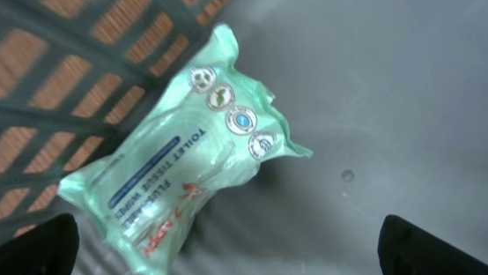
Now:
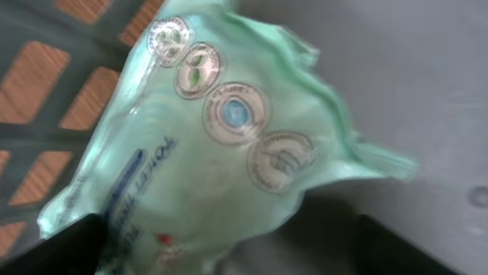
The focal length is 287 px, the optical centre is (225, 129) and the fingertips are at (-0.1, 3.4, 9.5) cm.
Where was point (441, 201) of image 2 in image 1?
[325, 176]
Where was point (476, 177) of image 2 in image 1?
[344, 165]
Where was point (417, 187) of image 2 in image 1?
[315, 168]
